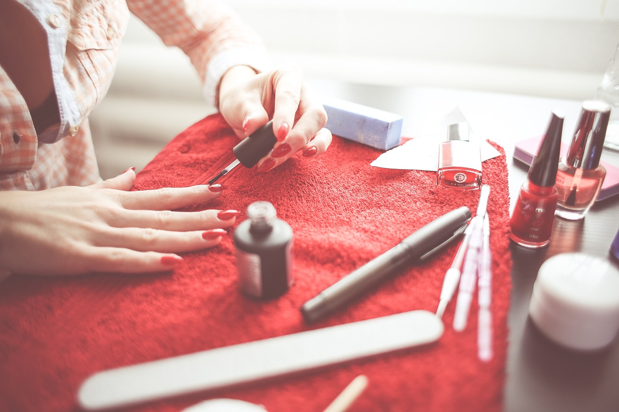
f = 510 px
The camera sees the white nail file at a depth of 23 centimetres.
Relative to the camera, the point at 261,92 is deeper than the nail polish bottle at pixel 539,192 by 11 centimetres.
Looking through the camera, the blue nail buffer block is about 41 centimetres away.
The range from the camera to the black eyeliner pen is 28 centimetres.
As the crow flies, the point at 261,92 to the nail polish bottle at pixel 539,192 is 22 centimetres.
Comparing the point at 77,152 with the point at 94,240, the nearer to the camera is the point at 94,240.
